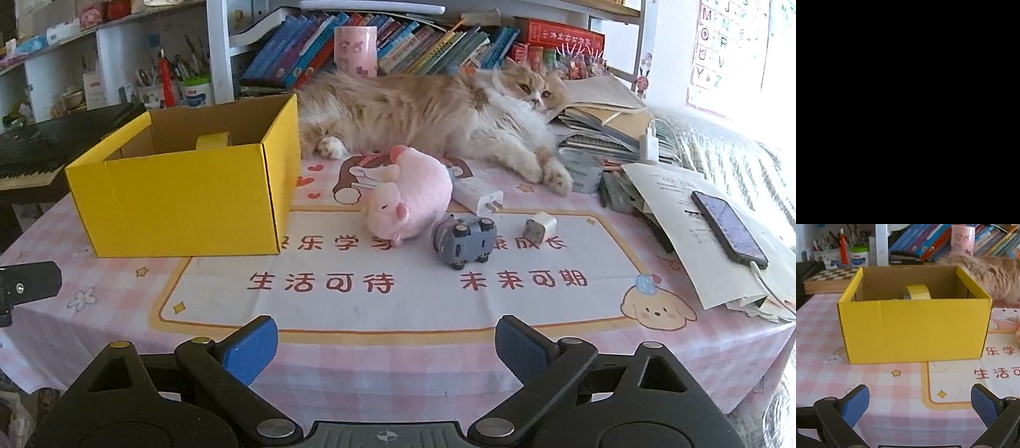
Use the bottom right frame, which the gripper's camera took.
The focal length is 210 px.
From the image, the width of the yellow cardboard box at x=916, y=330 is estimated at 23cm.
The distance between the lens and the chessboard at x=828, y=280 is 61cm.
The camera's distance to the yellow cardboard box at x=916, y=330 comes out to 33cm.
